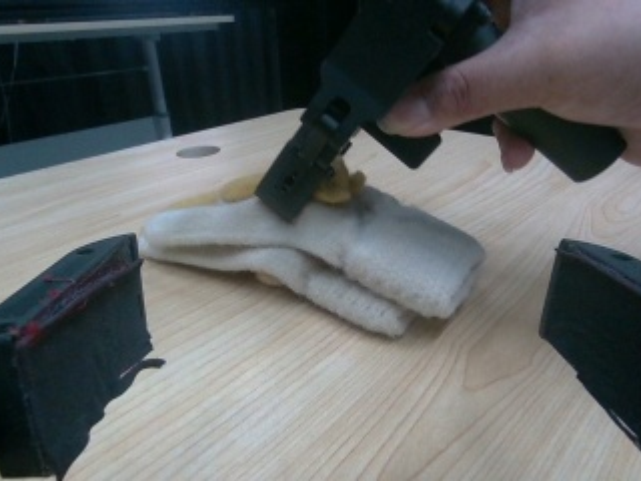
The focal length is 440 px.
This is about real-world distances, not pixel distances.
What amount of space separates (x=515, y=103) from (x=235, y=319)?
154 millimetres

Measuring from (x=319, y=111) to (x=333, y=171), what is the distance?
0.045 meters

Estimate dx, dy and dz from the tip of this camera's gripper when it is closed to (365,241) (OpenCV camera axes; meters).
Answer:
(0.016, -0.007, 0.088)

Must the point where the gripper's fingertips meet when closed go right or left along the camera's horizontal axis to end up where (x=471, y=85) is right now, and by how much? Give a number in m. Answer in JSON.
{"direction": "right", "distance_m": 0.045}

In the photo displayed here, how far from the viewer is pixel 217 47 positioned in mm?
1816

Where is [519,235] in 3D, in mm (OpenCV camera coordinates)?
(130, -3, 289)

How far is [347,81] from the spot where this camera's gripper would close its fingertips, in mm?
75

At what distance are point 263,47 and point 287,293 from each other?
6.208 feet

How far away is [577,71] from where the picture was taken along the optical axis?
133 millimetres

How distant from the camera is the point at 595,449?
0.490ft

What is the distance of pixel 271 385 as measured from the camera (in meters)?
0.177

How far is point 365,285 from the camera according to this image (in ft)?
0.659

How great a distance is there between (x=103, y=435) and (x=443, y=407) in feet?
0.418

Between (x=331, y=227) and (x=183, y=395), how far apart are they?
98 mm

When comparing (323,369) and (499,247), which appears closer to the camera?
(323,369)

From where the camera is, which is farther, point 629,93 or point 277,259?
point 277,259

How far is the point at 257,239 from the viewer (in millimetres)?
220

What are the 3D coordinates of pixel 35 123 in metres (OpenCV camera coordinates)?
(-1.066, -0.438, 1.568)

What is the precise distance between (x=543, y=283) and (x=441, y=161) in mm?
221

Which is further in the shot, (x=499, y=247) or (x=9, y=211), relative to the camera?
(x=9, y=211)

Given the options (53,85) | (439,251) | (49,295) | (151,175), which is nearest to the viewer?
(49,295)

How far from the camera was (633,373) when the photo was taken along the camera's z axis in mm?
74

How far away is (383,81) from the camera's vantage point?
151mm

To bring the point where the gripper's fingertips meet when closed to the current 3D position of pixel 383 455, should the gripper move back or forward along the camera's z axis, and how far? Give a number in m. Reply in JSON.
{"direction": "forward", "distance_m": 0.035}

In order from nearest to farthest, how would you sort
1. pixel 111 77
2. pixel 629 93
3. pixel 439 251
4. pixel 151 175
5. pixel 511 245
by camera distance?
pixel 629 93 → pixel 439 251 → pixel 511 245 → pixel 151 175 → pixel 111 77

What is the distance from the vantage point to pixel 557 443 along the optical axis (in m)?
0.151

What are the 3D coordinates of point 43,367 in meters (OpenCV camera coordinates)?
(-0.040, 0.018, 0.061)
